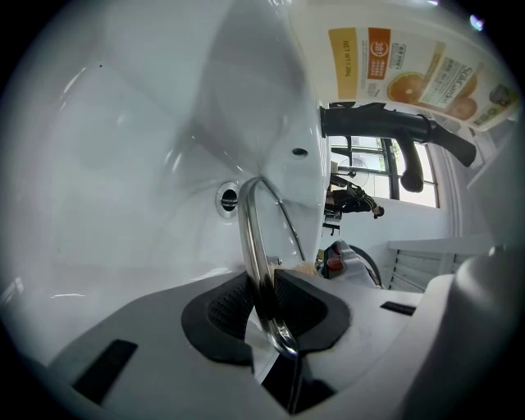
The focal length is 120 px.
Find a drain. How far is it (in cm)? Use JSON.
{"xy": [226, 200], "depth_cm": 18.3}
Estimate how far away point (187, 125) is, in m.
0.105
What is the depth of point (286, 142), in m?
0.140
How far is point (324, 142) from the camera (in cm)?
17.7
